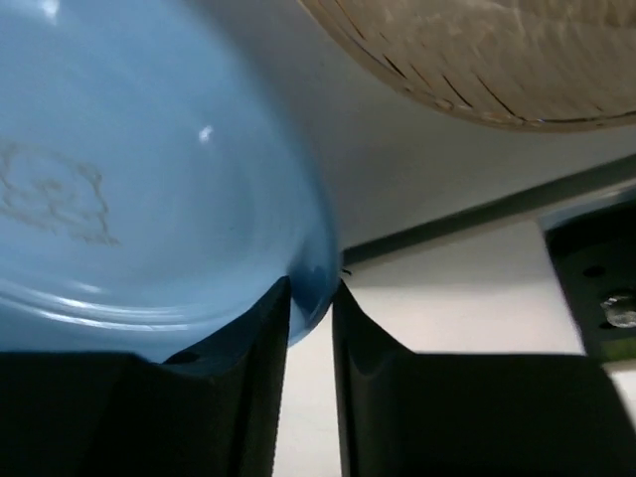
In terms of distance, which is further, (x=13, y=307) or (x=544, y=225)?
(x=13, y=307)

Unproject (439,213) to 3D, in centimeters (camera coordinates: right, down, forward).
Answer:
(3.6, -0.7, 12.4)

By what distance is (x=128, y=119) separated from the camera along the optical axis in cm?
11.0

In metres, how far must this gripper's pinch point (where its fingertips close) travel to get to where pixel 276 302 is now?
0.036

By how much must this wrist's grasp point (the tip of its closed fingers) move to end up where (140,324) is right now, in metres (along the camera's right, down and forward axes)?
(-0.082, 0.023, 0.034)

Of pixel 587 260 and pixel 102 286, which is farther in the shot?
pixel 102 286

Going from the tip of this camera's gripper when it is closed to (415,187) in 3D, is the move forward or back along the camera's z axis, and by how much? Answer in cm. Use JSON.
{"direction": "back", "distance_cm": 3.2}

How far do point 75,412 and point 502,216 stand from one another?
12.1 centimetres

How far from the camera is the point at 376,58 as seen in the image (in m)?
0.086

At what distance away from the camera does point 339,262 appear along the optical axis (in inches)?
5.57

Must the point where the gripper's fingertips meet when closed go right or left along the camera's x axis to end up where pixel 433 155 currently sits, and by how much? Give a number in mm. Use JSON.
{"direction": "right", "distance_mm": 35}

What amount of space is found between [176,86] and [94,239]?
0.273ft

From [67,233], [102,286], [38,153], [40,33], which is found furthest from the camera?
[102,286]

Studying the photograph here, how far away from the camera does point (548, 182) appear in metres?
0.111

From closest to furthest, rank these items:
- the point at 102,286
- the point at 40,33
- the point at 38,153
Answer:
the point at 40,33 → the point at 38,153 → the point at 102,286

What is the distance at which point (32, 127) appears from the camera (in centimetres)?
11.6

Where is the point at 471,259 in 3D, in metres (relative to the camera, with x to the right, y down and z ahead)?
(0.051, 0.009, 0.138)

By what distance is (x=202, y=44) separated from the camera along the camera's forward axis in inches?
3.54

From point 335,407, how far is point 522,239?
19.4 cm

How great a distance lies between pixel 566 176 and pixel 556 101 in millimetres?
27

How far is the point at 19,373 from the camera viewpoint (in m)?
0.033

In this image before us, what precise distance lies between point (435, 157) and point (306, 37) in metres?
0.047

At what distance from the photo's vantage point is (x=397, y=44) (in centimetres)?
8.4

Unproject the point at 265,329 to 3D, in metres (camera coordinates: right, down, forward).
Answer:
(-0.015, 0.022, 0.093)

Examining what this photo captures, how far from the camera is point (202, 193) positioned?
0.128 m

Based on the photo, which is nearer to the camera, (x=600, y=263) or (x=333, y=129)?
(x=333, y=129)

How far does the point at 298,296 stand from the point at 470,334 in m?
0.084
